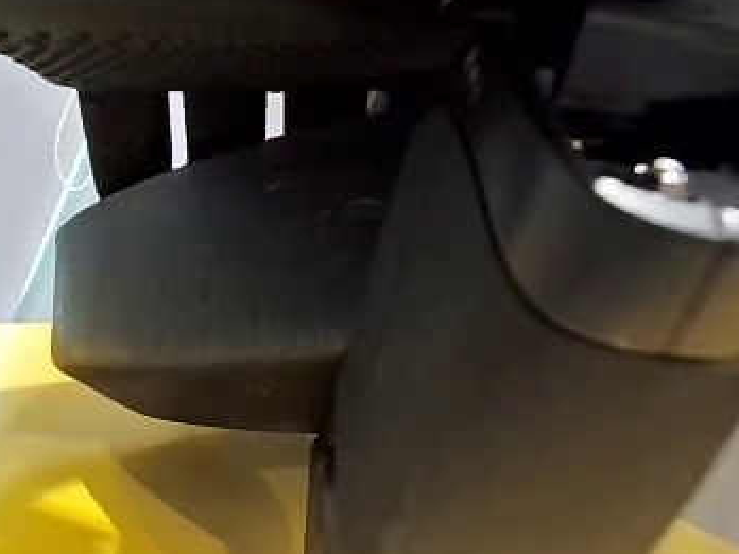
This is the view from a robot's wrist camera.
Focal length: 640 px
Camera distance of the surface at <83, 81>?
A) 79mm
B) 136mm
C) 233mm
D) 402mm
A
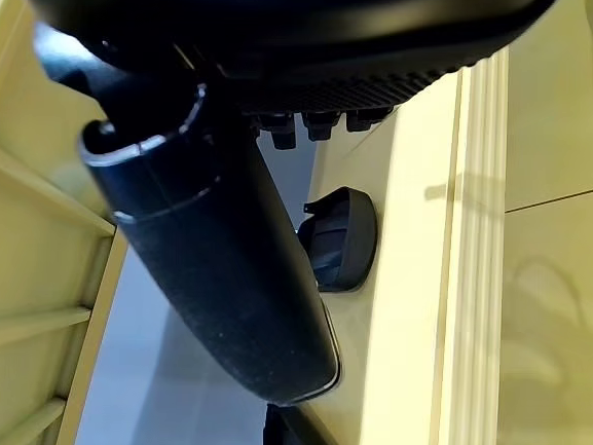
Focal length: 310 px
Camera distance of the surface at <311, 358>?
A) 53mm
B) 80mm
B
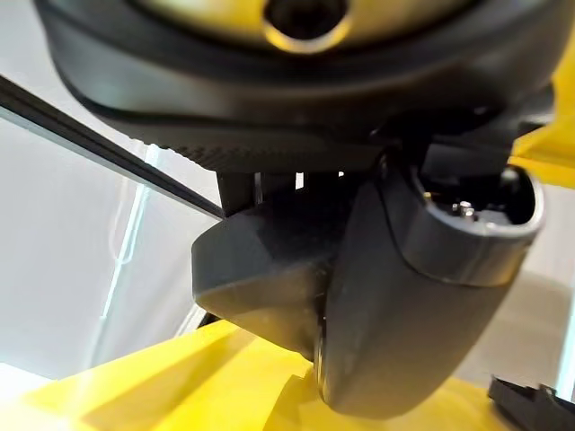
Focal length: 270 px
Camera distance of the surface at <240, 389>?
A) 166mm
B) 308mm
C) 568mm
A
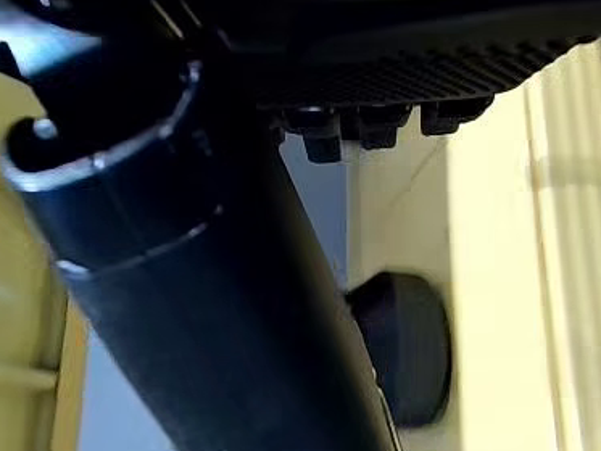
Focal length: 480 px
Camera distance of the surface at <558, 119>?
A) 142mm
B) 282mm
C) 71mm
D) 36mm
B
